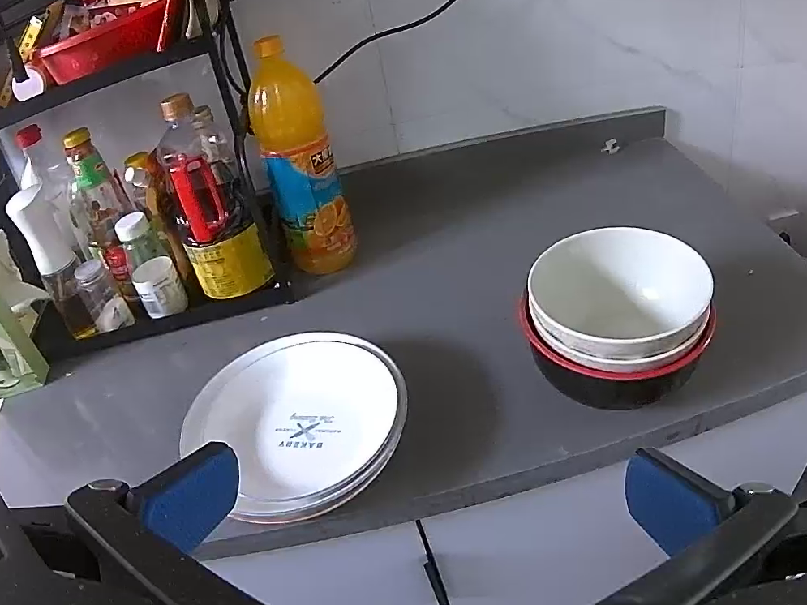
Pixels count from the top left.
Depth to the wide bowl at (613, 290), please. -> 54.0 centimetres
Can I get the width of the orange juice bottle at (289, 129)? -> 7.3 centimetres
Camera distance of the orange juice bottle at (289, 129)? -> 61.0 centimetres
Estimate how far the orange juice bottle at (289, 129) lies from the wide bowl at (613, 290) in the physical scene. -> 37.0 centimetres
